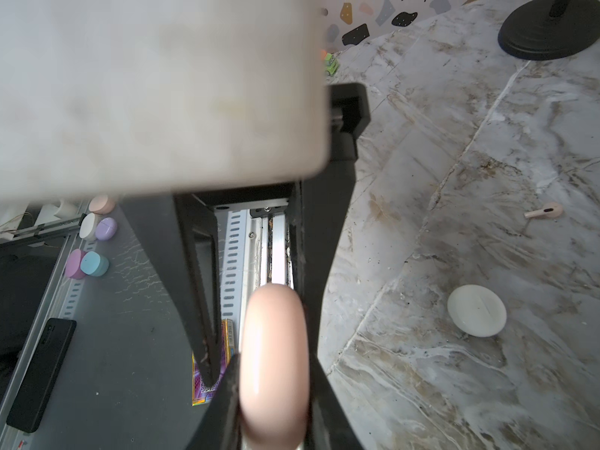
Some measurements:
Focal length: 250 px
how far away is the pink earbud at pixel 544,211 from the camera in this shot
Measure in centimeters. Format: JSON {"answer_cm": 31.5}
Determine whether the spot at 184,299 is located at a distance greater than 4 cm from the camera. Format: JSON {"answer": true}
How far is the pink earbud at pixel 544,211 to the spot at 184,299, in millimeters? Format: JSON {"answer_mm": 389}
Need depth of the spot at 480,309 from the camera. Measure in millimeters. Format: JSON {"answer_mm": 285}
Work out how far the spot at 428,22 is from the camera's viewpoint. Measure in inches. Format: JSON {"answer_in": 19.8}
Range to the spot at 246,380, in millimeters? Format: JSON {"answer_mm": 68}
